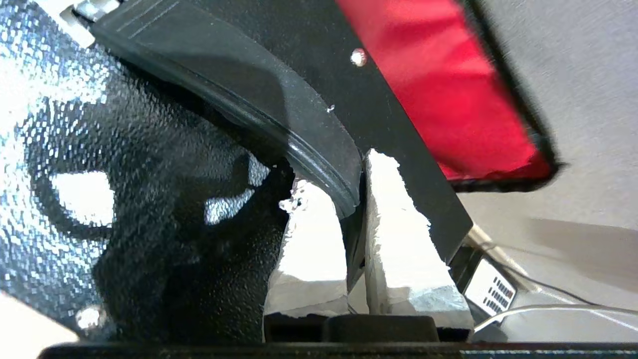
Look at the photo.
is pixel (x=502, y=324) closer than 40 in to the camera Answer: Yes
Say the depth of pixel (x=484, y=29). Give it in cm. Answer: It's roughly 19.3 cm from the lens.
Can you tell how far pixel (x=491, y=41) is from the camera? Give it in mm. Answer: That's 198 mm.
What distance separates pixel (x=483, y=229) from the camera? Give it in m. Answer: I'd say 0.459 m.
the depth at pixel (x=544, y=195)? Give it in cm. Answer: Pixel (x=544, y=195) sits about 30.8 cm away.
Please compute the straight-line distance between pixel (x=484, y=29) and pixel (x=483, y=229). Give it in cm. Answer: ~33.9 cm
